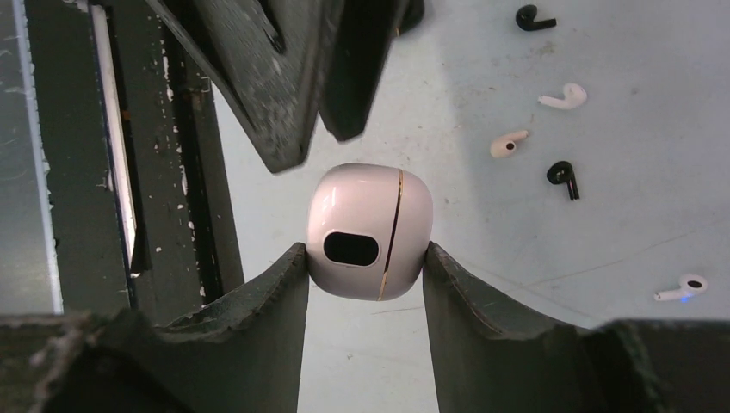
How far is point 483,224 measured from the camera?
27.7cm

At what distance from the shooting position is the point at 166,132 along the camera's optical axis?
0.304 metres

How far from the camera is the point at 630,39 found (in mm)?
276

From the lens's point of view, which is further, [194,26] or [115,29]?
[115,29]

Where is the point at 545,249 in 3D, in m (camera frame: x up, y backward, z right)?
(-0.031, -0.272, 0.130)

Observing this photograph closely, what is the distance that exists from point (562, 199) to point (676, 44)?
144 millimetres

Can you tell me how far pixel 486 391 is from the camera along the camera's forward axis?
66 millimetres

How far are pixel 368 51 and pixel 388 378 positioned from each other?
0.234 m

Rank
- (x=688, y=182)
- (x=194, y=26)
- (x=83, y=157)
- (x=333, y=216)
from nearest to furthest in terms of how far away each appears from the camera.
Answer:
(x=194, y=26) < (x=333, y=216) < (x=688, y=182) < (x=83, y=157)

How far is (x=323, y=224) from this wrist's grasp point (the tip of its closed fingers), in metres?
0.031

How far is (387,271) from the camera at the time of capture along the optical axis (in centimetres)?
13.2

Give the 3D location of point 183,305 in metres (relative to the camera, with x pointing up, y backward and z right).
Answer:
(-0.078, -0.292, -0.146)

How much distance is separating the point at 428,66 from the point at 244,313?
0.845ft

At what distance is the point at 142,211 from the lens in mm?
302

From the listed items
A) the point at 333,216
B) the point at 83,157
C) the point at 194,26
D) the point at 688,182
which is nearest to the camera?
the point at 194,26

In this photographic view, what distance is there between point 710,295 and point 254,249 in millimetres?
335

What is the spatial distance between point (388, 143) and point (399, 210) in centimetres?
17.3

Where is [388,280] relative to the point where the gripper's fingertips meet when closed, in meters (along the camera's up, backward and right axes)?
(-0.009, 0.015, 0.008)

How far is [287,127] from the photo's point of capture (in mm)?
105

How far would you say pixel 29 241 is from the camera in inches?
12.02

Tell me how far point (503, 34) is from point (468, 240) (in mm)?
161

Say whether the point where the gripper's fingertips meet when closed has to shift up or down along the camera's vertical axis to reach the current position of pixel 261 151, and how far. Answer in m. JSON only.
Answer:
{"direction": "up", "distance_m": 0.035}

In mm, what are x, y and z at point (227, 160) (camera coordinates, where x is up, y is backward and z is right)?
(38, -300, -114)

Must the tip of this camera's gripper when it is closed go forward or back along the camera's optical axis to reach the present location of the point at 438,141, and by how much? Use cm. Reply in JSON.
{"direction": "forward", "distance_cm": 13.5}

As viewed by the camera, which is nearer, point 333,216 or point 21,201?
point 333,216

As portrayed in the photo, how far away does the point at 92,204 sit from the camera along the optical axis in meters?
0.302

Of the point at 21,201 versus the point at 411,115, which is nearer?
the point at 411,115
